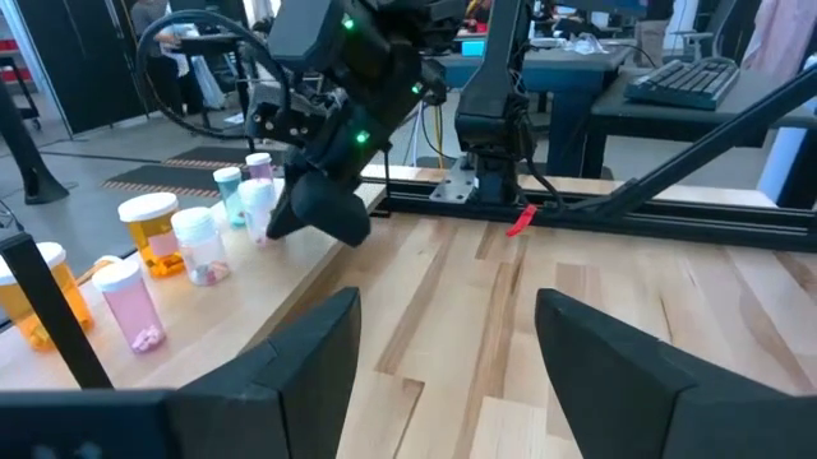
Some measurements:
Query: Suppose you drive the end effector forward by 200mm. Would you still come up short of the pink bottle at 118,279? Answer yes or no.
Result: no
Query: Q: lateral offset of the pink bottle at 118,279 from the end effector's fingertips. (in millimetres)
Result: The lateral shift required before the jaws line up with the pink bottle at 118,279 is 200mm left.
Query: What's the lateral misalignment of the white cap at 148,205 relative to the jaws? (in millimetres)
Result: Lining my fingers up with the white cap at 148,205 takes a sideways move of 239mm left.
Query: How far must the end effector move forward until its tips are level with the white cap at 148,205? (in millimetres)
Result: For the fingertips to be even with the white cap at 148,205, the arm must advance 244mm.
